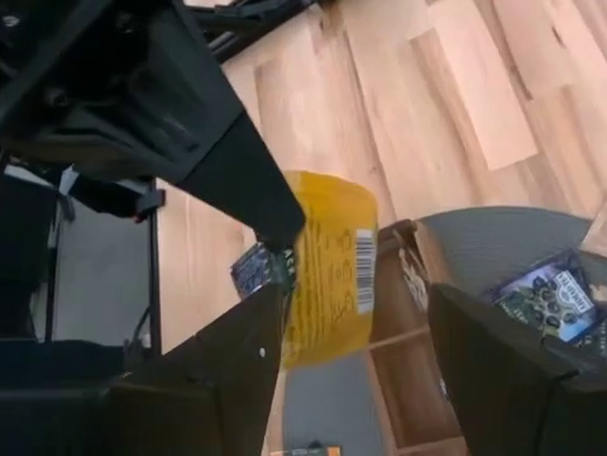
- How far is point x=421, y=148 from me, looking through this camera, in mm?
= 395
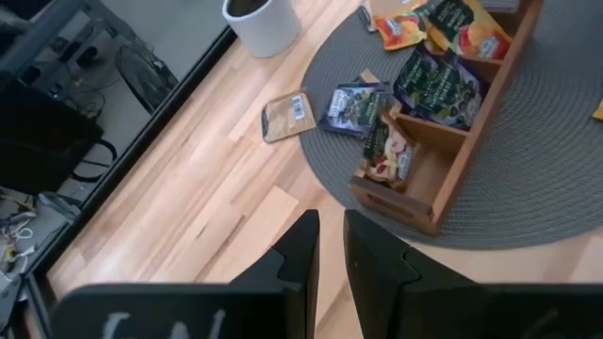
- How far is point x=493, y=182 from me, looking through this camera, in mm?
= 273
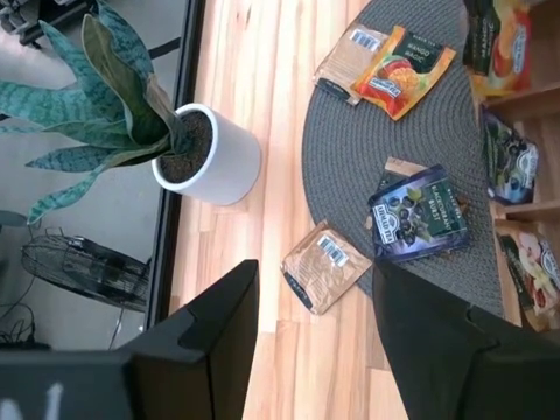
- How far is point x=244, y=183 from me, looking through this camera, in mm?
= 411
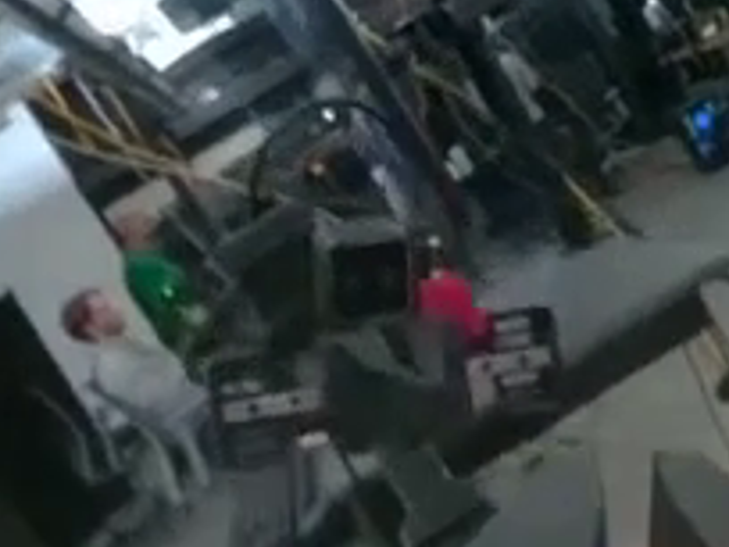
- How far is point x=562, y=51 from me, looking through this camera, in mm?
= 5868
